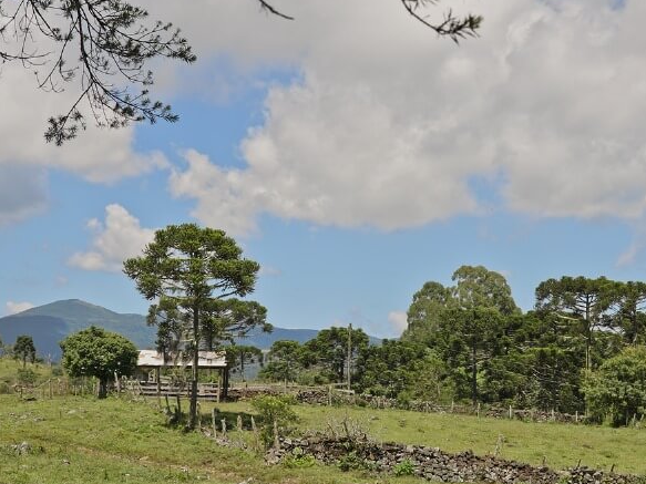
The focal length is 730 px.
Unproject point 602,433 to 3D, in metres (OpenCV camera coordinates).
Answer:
(18.80, 12.95, 48.19)

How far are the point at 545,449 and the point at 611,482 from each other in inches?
453

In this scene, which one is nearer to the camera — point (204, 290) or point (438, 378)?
point (204, 290)

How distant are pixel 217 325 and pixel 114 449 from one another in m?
19.4

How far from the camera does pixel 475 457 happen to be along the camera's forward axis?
3367 centimetres

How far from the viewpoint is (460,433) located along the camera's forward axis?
4529cm

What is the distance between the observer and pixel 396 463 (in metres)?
33.6

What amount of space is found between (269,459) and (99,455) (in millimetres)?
7864

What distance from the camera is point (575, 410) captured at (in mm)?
66985

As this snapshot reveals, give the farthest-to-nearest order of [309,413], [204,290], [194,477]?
1. [309,413]
2. [204,290]
3. [194,477]

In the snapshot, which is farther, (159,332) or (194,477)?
(159,332)

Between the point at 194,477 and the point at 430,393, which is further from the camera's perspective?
the point at 430,393

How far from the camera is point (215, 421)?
143 ft

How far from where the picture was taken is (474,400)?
70.8 metres

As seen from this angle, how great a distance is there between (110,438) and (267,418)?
8.29 metres

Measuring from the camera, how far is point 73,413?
4330 centimetres

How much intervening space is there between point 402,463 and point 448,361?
146ft

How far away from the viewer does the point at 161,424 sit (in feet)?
136

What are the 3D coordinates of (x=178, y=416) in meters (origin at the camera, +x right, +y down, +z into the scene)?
(-8.60, 10.54, 43.34)

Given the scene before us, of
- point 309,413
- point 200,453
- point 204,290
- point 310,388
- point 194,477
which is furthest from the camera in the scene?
point 310,388

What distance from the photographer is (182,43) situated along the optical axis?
23.2 feet

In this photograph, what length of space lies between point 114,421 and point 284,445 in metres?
11.1

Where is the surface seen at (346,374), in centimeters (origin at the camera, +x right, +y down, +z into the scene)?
(248, 1413, 7636)
